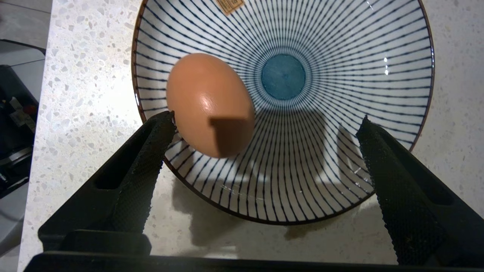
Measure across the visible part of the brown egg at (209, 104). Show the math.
Actual size ≈ 5.7 cm
Edges: (188, 54), (232, 155)
Size in pixels = √((232 - 188)² + (155 - 54)²) = 110 px
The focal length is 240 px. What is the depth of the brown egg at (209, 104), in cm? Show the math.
Distance = focal length × actual size / size in pixels = 240 × 5.7 / 110 = 12.4 cm
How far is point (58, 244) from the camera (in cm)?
6.2
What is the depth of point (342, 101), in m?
0.17
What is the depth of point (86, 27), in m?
0.15
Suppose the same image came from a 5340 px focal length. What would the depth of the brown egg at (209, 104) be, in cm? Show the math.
Distance = focal length × actual size / size in pixels = 5340 × 5.7 / 110 = 276.7 cm
